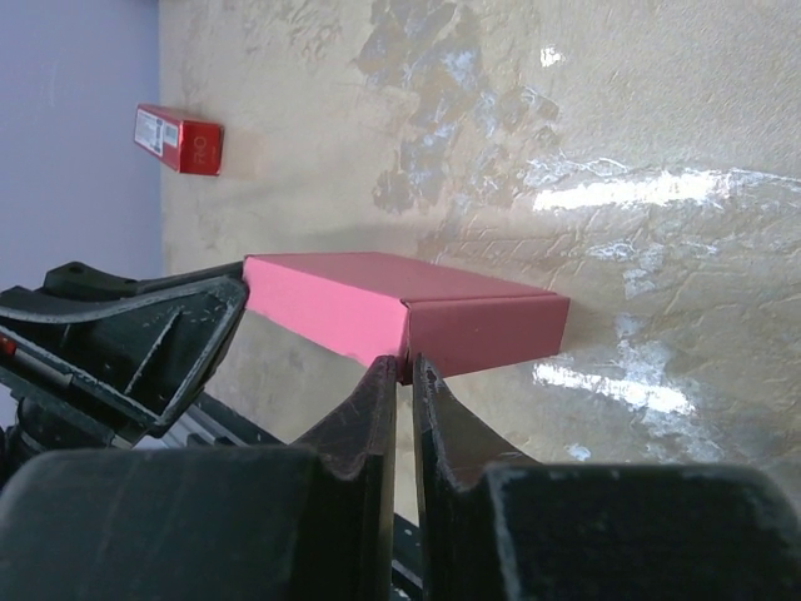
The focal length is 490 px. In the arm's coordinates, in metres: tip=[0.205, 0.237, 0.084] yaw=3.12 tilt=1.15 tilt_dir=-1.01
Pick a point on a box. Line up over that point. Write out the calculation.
Box: pixel (366, 306)
Where the gripper would land: (473, 360)
Error right in the image ~ -0.015 m
Error up in the image ~ 0.019 m
Image right, in the arm's axes = (cos(yaw), sin(yaw)) = (cos(3.12), sin(3.12)) = (-1.000, 0.022)
Image up, in the arm's axes = (-sin(yaw), cos(yaw)) = (-0.022, -1.000)
Move = error right * image right + error up * image up = -0.015 * (-1.000, 0.022) + 0.019 * (-0.022, -1.000) = (0.015, -0.019) m
Target = tip + move = (0.205, 0.237) + (0.015, -0.019) = (0.220, 0.218) m
Distance to move = sqrt(0.015**2 + (-0.019)**2) = 0.024 m
Lined up before the move (within 0.02 m)? 0.024 >= 0.02, so no
